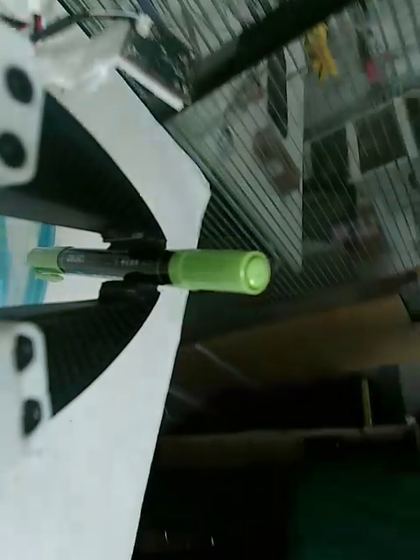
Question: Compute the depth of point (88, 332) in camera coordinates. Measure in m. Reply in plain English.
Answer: Point (88, 332) has a depth from the camera of 0.098 m.

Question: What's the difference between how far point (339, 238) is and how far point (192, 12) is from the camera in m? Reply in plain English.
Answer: Subtracting the depth of point (192, 12) from that of point (339, 238) gives 0.354 m.

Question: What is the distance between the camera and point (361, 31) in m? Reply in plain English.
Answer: The picture puts point (361, 31) at a depth of 0.633 m.

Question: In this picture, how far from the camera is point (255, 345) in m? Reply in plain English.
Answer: Point (255, 345) has a depth from the camera of 1.367 m.

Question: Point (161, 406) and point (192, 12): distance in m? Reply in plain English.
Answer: Point (161, 406) and point (192, 12) sit about 0.639 m from each other.

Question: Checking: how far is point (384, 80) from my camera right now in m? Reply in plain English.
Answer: In this image, the depth of point (384, 80) is roughly 0.690 m.

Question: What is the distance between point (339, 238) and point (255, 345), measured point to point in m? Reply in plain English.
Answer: Measured in 3D, the distance from point (339, 238) to point (255, 345) is 0.514 m.

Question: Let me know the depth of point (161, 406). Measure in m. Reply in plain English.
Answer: Point (161, 406) is at a depth of 0.574 m.

